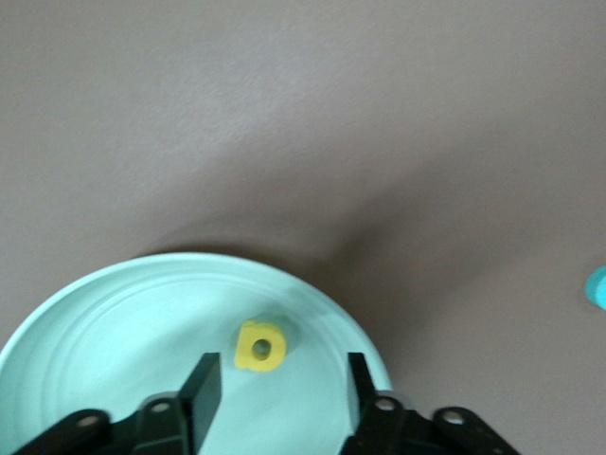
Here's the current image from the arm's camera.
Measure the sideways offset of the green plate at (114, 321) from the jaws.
8.5 cm to the left.
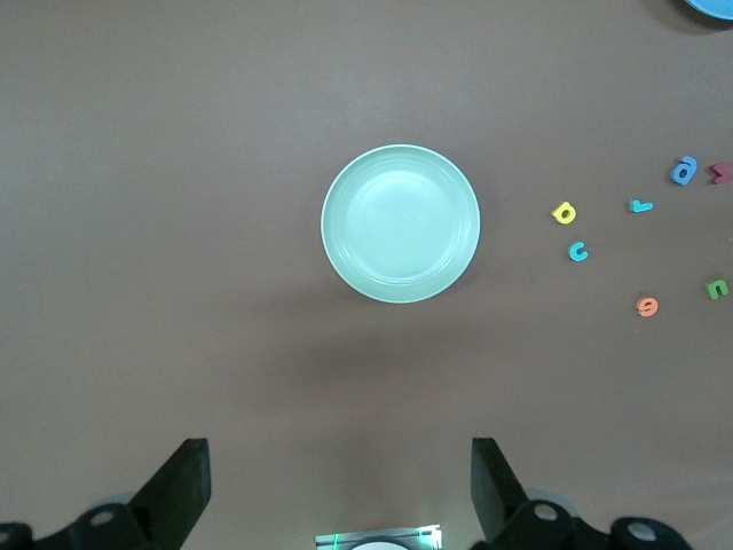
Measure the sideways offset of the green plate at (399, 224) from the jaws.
4.7 cm to the right.
